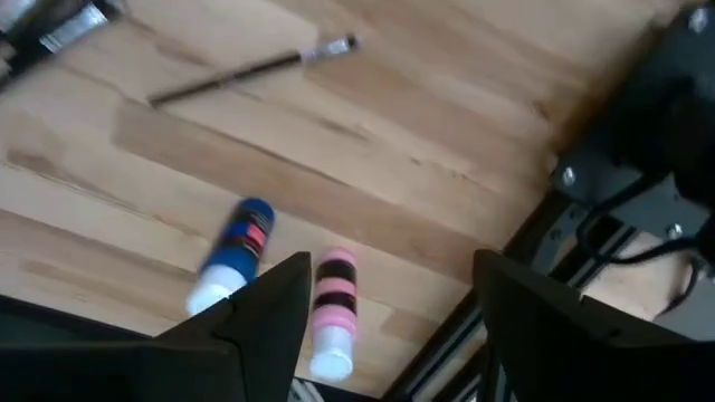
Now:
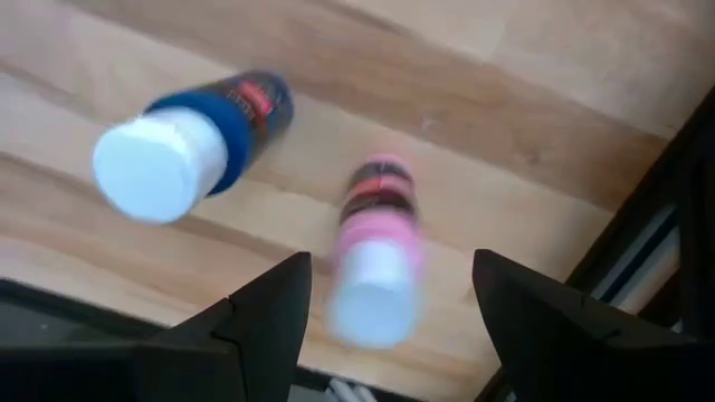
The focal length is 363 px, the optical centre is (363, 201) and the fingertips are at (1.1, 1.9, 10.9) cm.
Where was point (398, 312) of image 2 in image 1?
[344, 366]
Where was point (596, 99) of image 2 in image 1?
[458, 227]
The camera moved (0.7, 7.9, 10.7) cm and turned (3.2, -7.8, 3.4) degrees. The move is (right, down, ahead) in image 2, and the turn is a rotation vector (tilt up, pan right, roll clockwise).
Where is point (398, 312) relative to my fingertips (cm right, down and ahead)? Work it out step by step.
Same point in image 1: (344, 366)
Lens distortion: small
Corrected for the turn = (344, 366) rotated by (-3.2, 7.8, -3.4) degrees = (404, 391)
Shift in y = 391 - 312 = 79 px
Pixels from centre = 391 - 201 = 190 px
Depth = (focal length × move down - pixels from centre × move ahead) / shift = (363 × 7.9 - 190 × 10.7) / 79 = (2867.7 - 2033) / 79 = 834.7 / 79 = 10.6 cm
Right of the camera = (x - centre x) × depth / focal length = (398 - 363) × 10.6 / 363 = 1.0 cm
Down from the camera = (y - centre y) × depth / focal length = (312 - 201) × 10.6 / 363 = 3.2 cm
Offset = (right, down, depth) - fingertips = (1.0, 3.2, 10.6) - (1.1, 1.9, 10.9) = (-0.1, 1.3, -0.3) cm
Between the fingers? maybe
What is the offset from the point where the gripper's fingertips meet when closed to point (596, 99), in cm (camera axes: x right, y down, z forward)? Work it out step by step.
Same point in image 1: (458, 227)
Lens distortion: small
Corrected for the turn = (458, 227) rotated by (-3.2, 7.8, -3.4) degrees = (516, 242)
Shift in y = 242 - 99 = 143 px
Pixels from centre = 242 - 201 = 41 px
Depth = (focal length × move down - pixels from centre × move ahead) / shift = (363 × 7.9 - 41 × 10.7) / 143 = (2867.7 - 438.7) / 143 = 2429 / 143 = 17.0 cm
Right of the camera = (x - centre x) × depth / focal length = (596 - 363) × 17.0 / 363 = 10.9 cm
Down from the camera = (y - centre y) × depth / focal length = (99 - 201) × 17.0 / 363 = -4.8 cm
Offset = (right, down, depth) - fingertips = (10.9, -4.8, 17.0) - (1.1, 1.9, 10.9) = (9.8, -6.7, 6.1) cm
Between the fingers? no
